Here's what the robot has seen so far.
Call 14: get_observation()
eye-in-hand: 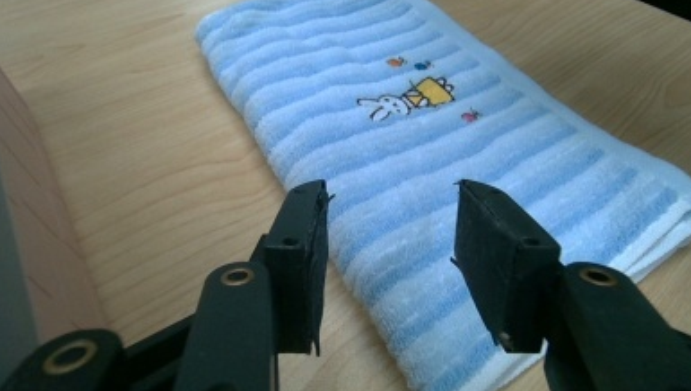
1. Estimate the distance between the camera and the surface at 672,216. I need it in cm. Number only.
16.4
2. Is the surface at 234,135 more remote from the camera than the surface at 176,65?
No
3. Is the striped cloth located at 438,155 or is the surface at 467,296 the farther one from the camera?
striped cloth located at 438,155
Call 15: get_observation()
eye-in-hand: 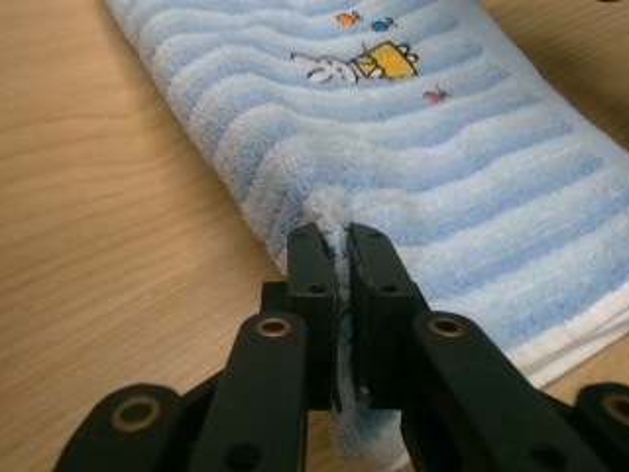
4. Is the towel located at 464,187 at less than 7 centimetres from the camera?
No
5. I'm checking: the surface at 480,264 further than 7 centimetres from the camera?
Yes
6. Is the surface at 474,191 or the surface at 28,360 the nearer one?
surface at 28,360
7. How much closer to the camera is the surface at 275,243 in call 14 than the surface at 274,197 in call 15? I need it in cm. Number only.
4.6
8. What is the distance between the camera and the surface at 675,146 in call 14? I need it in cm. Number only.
21.1
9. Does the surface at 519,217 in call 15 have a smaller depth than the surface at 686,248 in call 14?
Yes
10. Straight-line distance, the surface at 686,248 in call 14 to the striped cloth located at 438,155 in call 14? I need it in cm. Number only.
11.9
